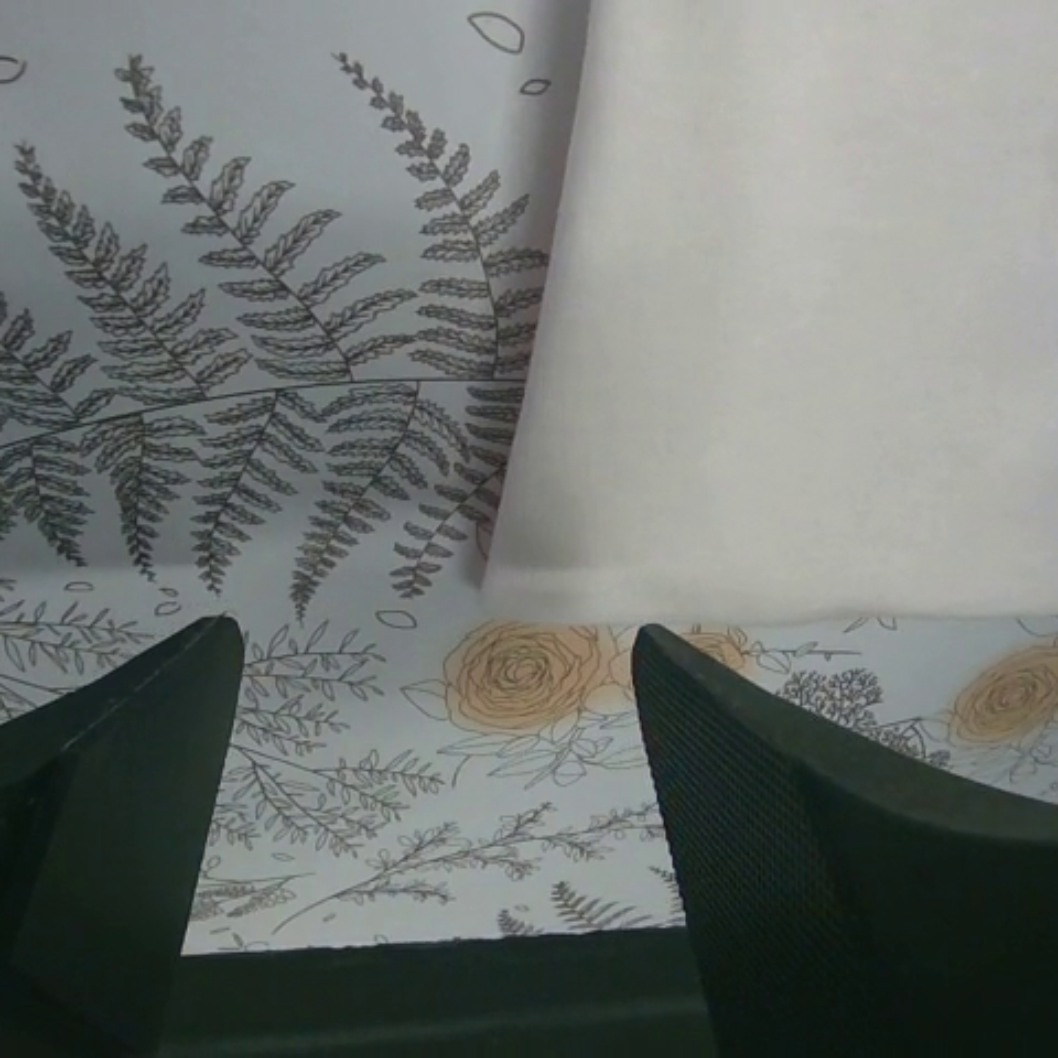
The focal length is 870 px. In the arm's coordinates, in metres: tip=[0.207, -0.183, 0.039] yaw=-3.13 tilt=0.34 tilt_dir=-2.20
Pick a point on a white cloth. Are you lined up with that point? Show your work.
White cloth: pixel (847, 358)
Going straight down, the gripper lands at: (402, 551)
Offset right in the picture ≈ 0.084 m
Offset up in the picture ≈ 0.035 m
Picture right, in the arm's axes = (cos(yaw), sin(yaw)) = (cos(-3.13), sin(-3.13)) = (-1.000, -0.012)
Picture up, in the arm's axes = (-sin(yaw), cos(yaw)) = (0.012, -1.000)
Move = offset right * picture right + offset up * picture up = 0.084 * (-1.000, -0.012) + 0.035 * (0.012, -1.000) = (-0.084, -0.036) m
Goal = tip + move = (0.207, -0.183) + (-0.084, -0.036) = (0.123, -0.219) m
Length of the move = sqrt((-0.084)^2 + (-0.036)^2) = 0.091 m
Lined up (within 0.02 m)? 0.091 >= 0.02, so no
